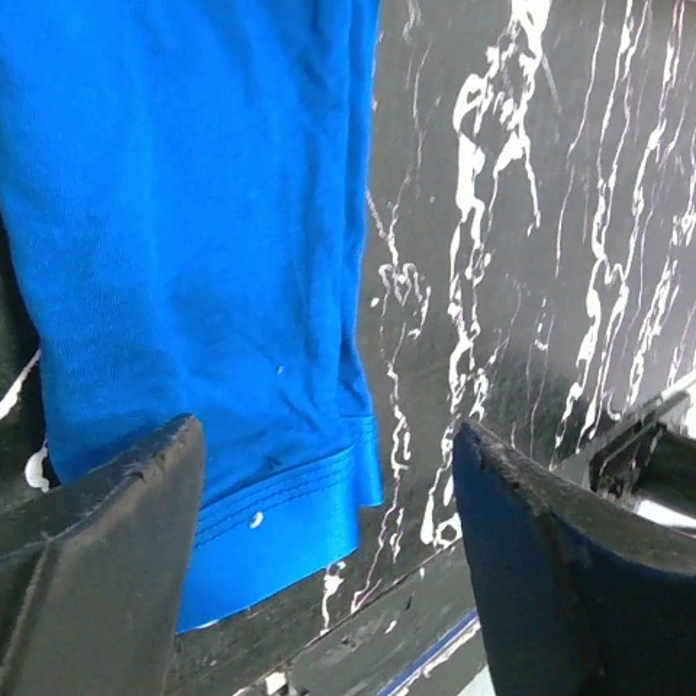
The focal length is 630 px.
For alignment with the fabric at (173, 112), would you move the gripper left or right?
Left
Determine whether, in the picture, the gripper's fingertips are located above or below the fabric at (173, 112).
Below
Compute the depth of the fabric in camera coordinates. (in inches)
About 5.4 inches
